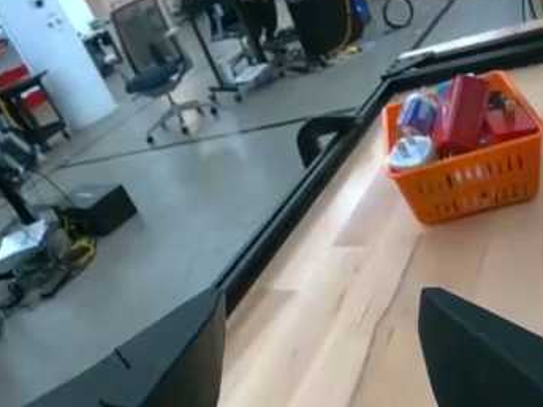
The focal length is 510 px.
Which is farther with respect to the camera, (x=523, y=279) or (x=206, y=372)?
(x=523, y=279)

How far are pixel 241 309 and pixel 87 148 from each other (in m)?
5.038

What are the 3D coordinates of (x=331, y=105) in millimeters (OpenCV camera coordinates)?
(400, -649, 3421)

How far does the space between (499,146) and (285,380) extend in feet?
0.705

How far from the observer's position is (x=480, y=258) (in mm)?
350

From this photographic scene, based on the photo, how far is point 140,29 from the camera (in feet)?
12.948

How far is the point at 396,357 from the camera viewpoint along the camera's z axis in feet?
0.998

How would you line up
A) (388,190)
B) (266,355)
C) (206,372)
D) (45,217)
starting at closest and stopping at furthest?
(206,372) → (266,355) → (388,190) → (45,217)

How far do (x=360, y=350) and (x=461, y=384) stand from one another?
0.805 feet

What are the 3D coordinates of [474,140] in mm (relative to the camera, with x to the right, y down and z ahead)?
(154, -48, 388)

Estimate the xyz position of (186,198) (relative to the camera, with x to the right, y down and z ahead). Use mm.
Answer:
(-509, -26, 3079)

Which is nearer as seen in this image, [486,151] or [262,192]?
[486,151]

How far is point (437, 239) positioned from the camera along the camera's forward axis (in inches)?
15.21

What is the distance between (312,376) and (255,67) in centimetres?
444.1

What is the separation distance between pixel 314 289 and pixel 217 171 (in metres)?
2.899

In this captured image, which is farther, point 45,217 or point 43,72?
point 43,72

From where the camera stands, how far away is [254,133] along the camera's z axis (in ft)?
11.704

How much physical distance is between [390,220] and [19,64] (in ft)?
19.204

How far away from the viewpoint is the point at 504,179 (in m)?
0.367

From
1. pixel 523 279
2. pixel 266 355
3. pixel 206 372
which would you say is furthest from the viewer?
pixel 266 355

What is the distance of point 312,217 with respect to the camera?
1.621 feet

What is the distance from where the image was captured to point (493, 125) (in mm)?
380

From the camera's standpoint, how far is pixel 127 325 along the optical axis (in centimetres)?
212.6
